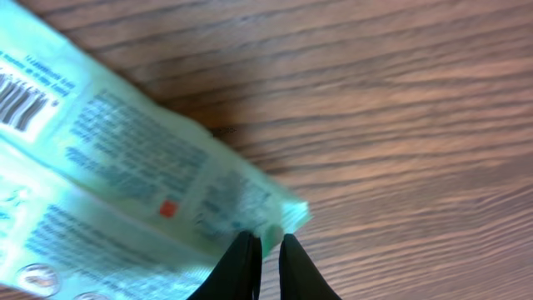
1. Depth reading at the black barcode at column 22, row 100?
8.5 centimeters
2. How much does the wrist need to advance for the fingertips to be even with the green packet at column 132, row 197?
0.6 centimeters
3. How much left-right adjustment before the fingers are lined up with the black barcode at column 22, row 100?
Left: 7.6 centimeters
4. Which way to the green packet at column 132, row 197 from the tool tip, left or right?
Left
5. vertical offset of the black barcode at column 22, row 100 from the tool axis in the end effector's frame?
Up: 4.9 centimeters
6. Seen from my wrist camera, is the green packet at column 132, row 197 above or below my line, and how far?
Up: 1.6 centimeters
